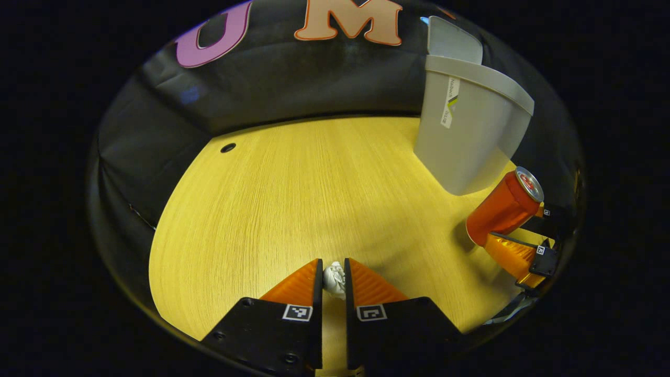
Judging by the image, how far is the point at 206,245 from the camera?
0.202 m

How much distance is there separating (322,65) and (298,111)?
17.3cm

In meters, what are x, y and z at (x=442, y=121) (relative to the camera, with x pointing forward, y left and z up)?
(0.214, -0.180, 0.135)

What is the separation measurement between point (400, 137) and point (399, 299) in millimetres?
410

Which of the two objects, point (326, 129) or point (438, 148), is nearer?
point (438, 148)

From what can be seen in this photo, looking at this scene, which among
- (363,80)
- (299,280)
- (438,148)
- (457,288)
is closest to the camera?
(299,280)

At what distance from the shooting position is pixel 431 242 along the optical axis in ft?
0.657

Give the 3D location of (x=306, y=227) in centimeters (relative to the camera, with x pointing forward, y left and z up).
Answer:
(23.0, 3.9, -5.7)

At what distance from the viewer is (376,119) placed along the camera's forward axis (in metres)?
0.466

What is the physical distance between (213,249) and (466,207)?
1.421 ft

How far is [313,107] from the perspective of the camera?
1.382 feet

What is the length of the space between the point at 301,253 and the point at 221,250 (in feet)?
0.431

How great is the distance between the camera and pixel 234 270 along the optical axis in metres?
0.181

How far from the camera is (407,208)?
24.3 cm

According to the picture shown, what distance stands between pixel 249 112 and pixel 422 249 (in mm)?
538

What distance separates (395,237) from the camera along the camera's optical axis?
0.696 feet

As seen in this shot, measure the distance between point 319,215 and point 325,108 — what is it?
0.366m

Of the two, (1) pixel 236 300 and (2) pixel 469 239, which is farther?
(2) pixel 469 239

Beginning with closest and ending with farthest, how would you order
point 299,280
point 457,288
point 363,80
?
point 299,280
point 457,288
point 363,80

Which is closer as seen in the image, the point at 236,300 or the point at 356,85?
the point at 236,300

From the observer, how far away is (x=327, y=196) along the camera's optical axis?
0.871ft

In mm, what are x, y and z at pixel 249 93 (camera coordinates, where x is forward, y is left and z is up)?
(332, 225, 297)

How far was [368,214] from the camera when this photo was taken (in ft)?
0.787
